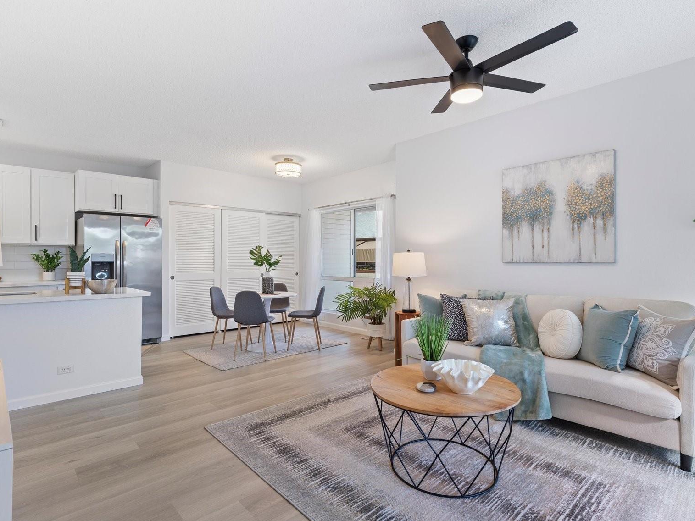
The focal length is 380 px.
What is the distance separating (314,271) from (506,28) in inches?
193

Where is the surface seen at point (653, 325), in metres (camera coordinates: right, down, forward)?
(2.02, 0.43, 2.52)

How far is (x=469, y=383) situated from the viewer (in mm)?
1930

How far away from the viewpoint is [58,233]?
501 centimetres

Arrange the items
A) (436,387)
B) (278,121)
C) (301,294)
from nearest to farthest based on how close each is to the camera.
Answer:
1. (436,387)
2. (278,121)
3. (301,294)

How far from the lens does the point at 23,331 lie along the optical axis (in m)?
2.99

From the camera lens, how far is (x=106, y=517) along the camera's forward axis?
1.74 meters

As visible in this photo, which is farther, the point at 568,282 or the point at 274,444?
the point at 568,282

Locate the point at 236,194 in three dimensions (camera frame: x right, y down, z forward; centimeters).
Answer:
(-186, -111, 631)

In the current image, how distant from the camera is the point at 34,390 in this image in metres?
3.03

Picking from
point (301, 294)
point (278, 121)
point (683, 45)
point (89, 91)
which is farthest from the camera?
point (301, 294)

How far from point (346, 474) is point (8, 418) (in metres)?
1.55

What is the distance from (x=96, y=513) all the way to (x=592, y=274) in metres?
3.75

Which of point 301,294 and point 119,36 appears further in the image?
point 301,294

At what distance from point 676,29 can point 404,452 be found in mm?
3189

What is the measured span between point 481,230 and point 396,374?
2.23 meters

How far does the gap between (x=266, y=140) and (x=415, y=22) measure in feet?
8.72

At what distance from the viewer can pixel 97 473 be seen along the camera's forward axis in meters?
2.08

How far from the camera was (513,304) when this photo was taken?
325cm

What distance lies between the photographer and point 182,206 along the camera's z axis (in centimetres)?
575

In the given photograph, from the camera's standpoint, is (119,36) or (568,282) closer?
(119,36)

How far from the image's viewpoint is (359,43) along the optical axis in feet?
8.28

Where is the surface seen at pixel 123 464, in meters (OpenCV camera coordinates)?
(-1.30, 1.18, 2.18)
